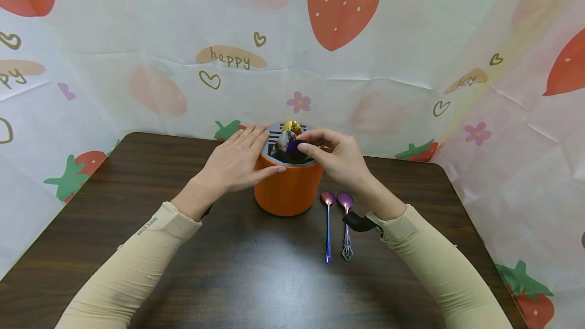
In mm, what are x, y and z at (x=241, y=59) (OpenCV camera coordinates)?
(-120, -262, 525)

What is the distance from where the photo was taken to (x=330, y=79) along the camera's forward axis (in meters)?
0.550

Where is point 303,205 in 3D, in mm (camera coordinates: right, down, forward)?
(18, 109, 553)

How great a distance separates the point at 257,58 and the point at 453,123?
59.9cm

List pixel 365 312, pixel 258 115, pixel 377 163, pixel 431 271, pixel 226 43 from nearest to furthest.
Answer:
pixel 431 271
pixel 365 312
pixel 226 43
pixel 258 115
pixel 377 163

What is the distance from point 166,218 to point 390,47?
554 millimetres

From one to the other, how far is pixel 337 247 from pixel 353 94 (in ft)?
1.372

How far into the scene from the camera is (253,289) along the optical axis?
0.460 m

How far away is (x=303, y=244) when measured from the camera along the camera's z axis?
542 millimetres

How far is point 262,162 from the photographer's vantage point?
0.444m

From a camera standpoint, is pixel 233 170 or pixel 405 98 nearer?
pixel 233 170

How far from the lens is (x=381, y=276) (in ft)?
1.655

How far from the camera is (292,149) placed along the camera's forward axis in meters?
0.405

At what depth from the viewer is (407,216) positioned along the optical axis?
34.1cm

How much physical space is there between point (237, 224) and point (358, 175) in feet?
1.093

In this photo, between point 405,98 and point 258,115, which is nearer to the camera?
point 405,98

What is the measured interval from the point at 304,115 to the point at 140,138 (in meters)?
0.503

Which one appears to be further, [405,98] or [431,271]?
[405,98]

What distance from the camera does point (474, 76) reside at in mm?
594

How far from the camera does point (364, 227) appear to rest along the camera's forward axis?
0.390 m

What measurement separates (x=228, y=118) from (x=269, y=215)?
0.335 metres

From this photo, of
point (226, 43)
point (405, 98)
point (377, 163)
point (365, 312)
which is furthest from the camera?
point (377, 163)

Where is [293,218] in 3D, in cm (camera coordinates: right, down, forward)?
(-0.6, 14.9, 58.7)
